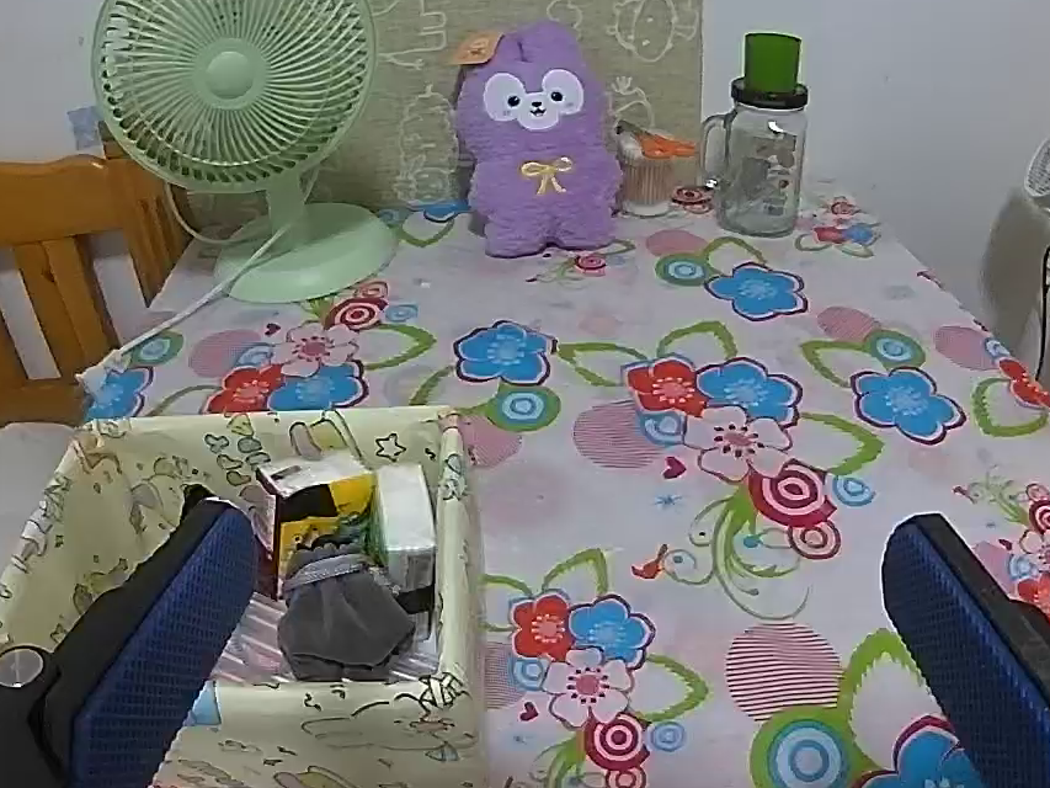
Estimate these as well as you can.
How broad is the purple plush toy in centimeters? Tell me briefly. Best guess: 12.7 centimetres.
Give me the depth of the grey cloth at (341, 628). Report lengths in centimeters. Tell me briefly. The depth is 26.4 centimetres.
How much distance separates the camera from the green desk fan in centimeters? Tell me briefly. It's 47.7 centimetres away.
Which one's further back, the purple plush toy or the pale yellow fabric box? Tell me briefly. I'd go with the purple plush toy.
